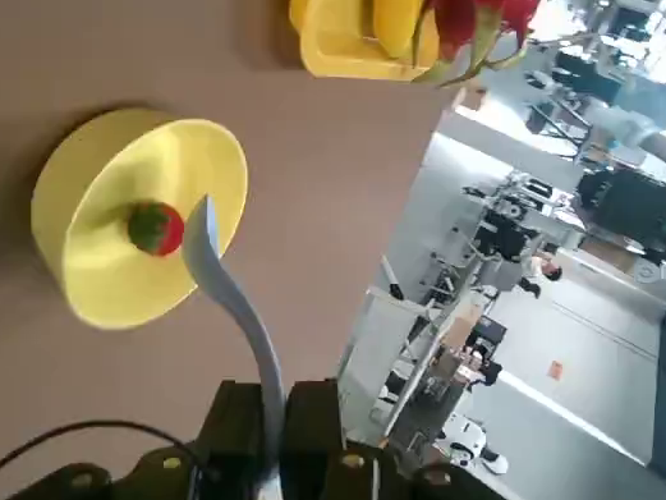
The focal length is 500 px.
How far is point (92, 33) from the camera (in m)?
0.218
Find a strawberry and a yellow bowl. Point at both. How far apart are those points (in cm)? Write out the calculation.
Strawberry: at (156, 228), depth ~ 27.8 cm
Yellow bowl: at (104, 271), depth ~ 28.1 cm
Gap across the image ~ 4.0 cm
Depth gap = 28.1 - 27.8 = 0.3 cm
Distance = sqrt(gap across the image**2 + depth gap**2) = sqrt(4.0**2 + 0.3**2) = 4.0 cm
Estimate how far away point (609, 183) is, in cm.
188.4
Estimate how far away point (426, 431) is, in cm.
279.1
